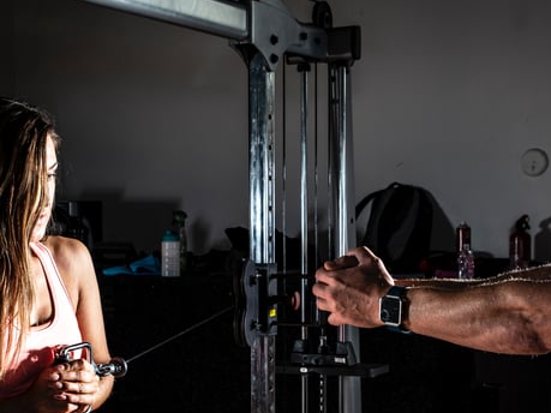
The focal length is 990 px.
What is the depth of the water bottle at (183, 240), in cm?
406.2
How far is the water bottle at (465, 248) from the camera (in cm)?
343.2
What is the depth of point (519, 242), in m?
3.648
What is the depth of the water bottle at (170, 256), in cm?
368.2
